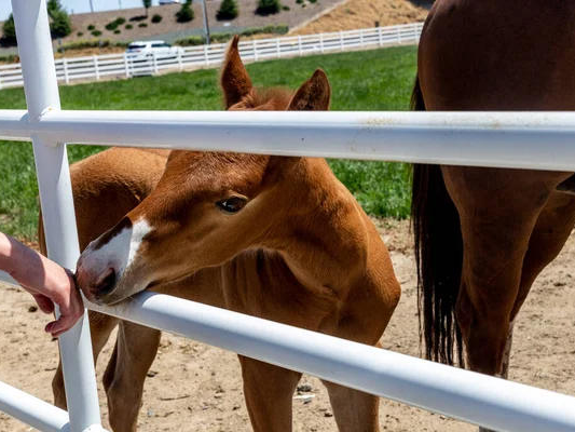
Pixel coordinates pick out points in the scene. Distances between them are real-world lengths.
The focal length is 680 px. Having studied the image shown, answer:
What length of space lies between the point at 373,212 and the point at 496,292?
3.28 metres

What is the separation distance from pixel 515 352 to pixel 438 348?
0.78 m

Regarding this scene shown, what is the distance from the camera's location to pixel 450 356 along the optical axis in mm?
3005

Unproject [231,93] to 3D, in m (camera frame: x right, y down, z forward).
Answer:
(-0.18, -0.40, 2.23)

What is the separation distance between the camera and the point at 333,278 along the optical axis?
226 cm

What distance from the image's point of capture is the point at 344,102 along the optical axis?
12394 mm

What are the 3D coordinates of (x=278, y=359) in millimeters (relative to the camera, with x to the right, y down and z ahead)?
(-14, 235, 1113)

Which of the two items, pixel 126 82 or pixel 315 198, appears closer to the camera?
pixel 315 198

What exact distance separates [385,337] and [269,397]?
172cm

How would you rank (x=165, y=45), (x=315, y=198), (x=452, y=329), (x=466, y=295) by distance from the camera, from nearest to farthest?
(x=315, y=198) → (x=466, y=295) → (x=452, y=329) → (x=165, y=45)

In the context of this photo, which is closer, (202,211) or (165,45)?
(202,211)

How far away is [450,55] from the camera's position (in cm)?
248

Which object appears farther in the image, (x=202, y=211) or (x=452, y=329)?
(x=452, y=329)

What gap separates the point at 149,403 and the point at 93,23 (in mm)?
72080

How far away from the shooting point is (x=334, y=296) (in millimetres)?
2294

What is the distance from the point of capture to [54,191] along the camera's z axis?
1489 mm

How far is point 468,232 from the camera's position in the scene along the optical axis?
2.41 m

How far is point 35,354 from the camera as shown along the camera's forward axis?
410 cm

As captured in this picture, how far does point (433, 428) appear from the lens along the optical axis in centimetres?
306

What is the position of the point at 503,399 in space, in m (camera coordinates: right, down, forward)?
(0.28, 0.23, 0.87)

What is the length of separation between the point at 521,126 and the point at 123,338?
107 inches

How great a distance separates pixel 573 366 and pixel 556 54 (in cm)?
173

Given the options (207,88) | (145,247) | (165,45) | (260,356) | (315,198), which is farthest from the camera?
(165,45)
